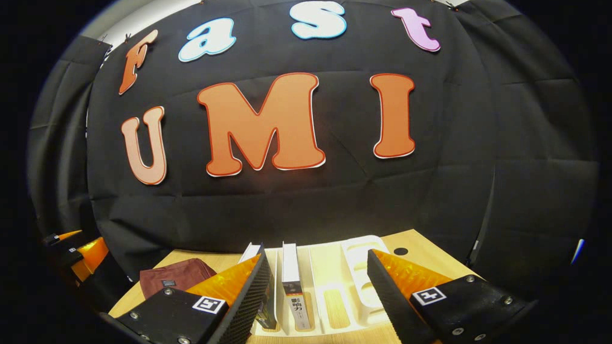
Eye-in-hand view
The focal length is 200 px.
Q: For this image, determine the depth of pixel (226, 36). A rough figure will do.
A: Roughly 0.42m.
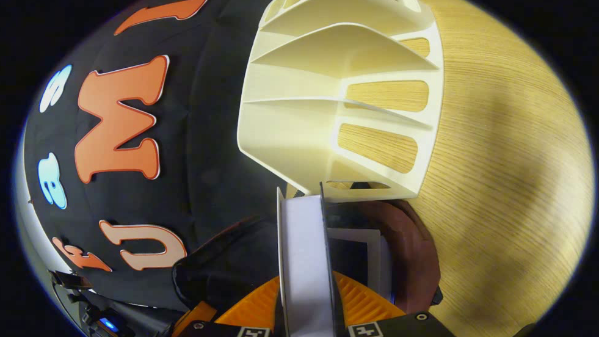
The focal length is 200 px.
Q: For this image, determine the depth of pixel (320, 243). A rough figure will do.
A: Roughly 0.12m.
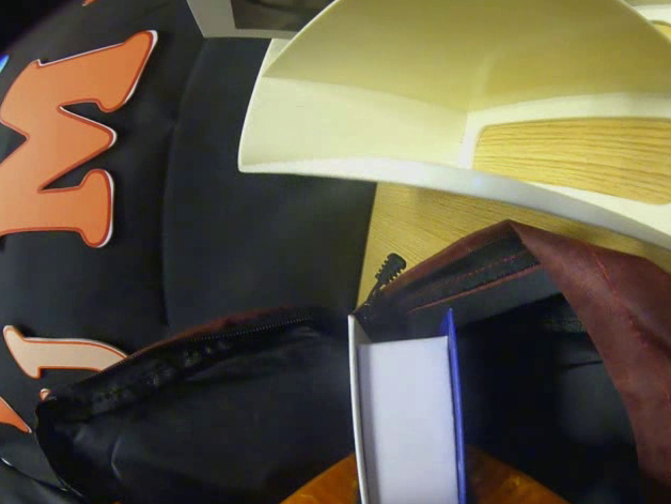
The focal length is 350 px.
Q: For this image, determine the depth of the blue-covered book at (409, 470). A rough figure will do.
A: Roughly 0.09m.
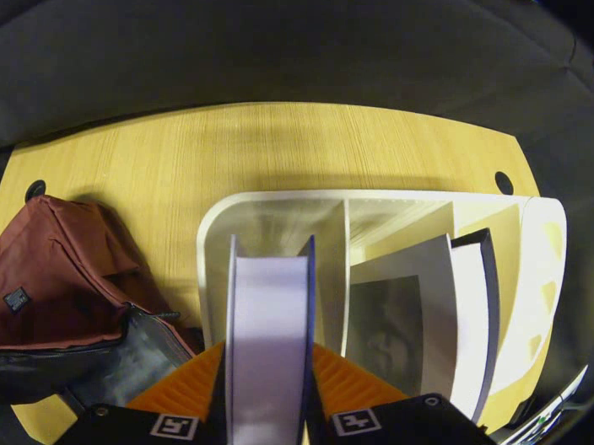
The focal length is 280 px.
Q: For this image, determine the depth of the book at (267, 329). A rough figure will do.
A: Roughly 0.12m.
